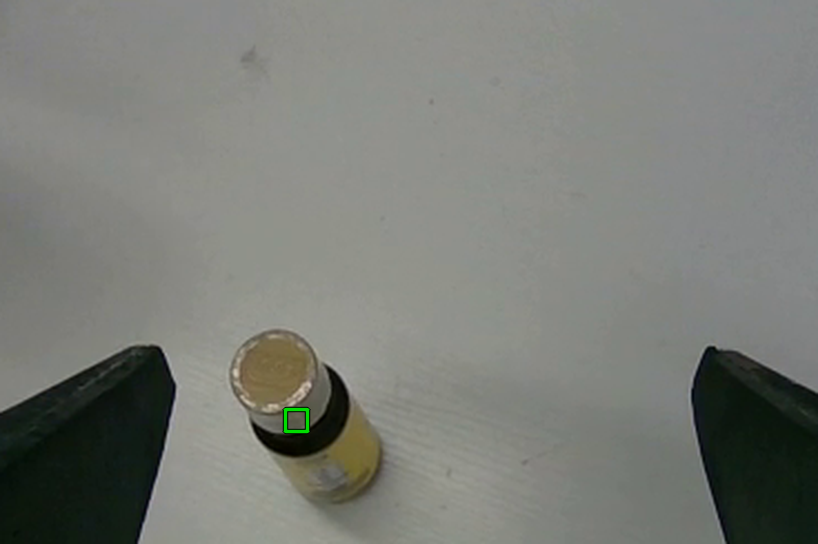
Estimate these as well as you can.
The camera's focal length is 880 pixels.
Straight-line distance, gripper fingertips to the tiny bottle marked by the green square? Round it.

14 cm

